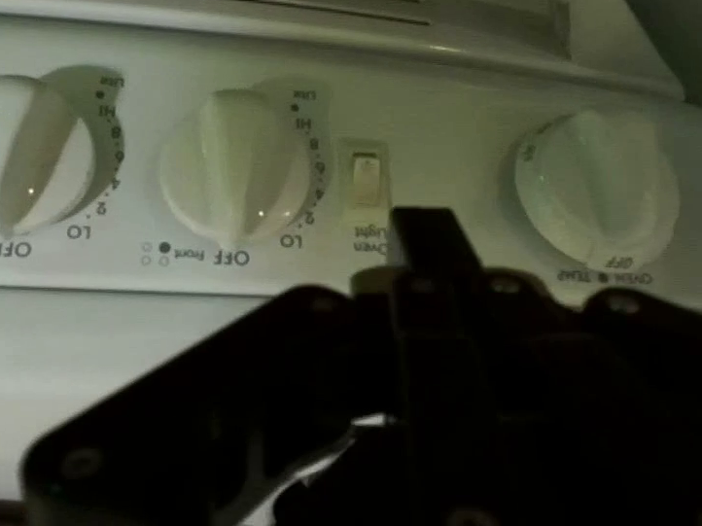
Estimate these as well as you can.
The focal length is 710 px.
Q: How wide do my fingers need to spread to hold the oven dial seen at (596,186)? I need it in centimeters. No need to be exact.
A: About 5 cm across.
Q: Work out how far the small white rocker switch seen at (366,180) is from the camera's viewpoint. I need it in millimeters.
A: Depth: 255 mm.
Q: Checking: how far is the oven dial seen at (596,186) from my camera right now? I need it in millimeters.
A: Somewhere near 243 mm.
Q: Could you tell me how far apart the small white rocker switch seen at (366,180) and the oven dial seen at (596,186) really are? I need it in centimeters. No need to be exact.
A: Somewhere around 8 cm.
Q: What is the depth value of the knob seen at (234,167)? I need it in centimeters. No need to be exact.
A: Approximately 22 cm.
